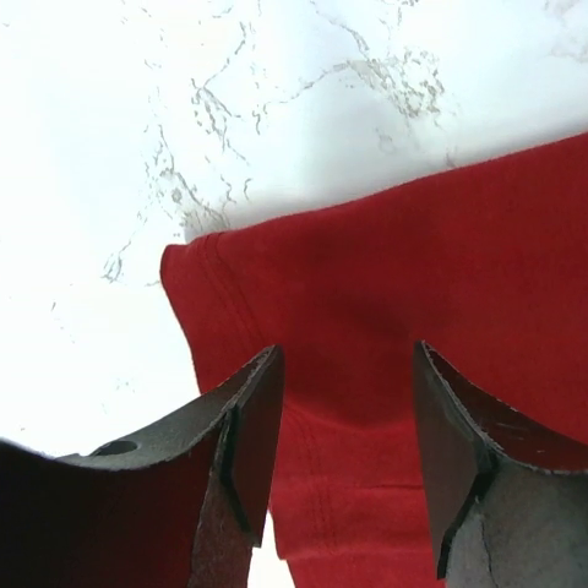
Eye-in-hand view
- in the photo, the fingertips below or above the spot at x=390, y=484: above
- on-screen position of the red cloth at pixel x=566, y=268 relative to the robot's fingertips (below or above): above
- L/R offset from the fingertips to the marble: 8 centimetres left
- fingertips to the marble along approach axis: 7 centimetres
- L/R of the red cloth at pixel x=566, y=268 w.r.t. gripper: right
